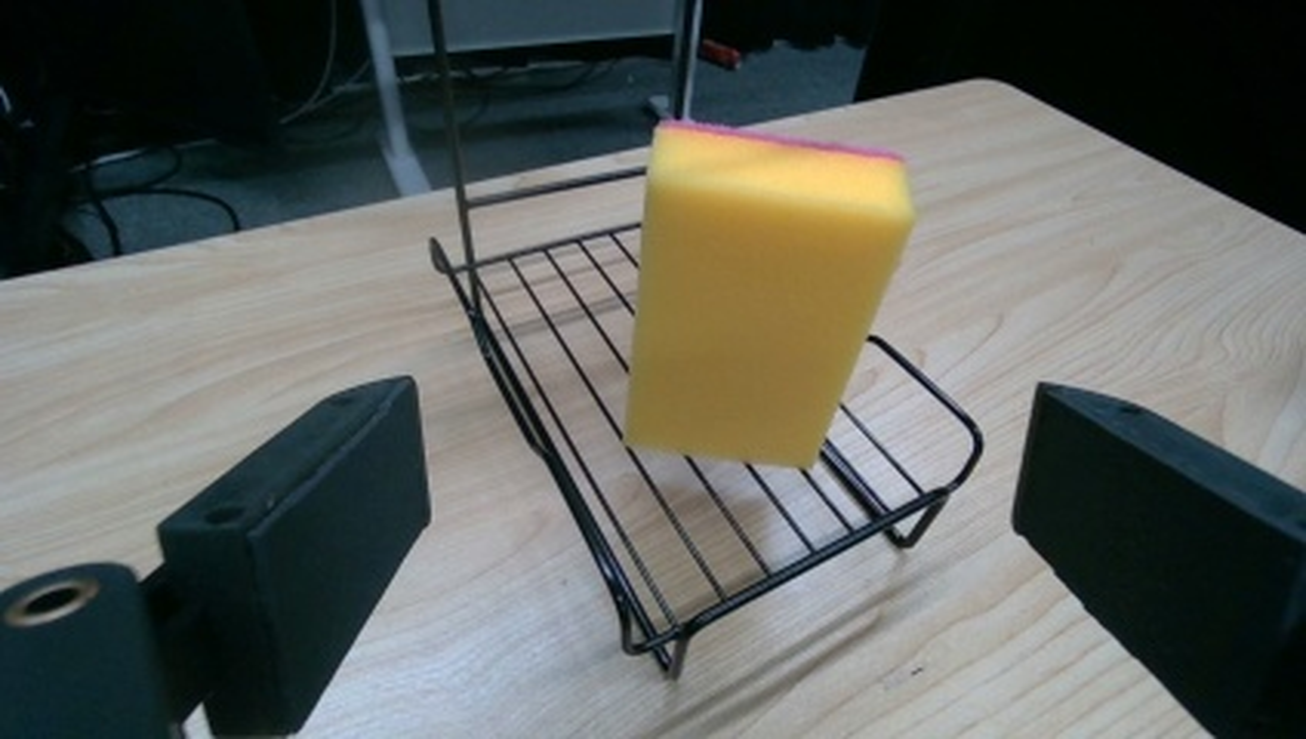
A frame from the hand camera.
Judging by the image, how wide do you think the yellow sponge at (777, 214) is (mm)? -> 66
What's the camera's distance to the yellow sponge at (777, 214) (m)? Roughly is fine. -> 0.17
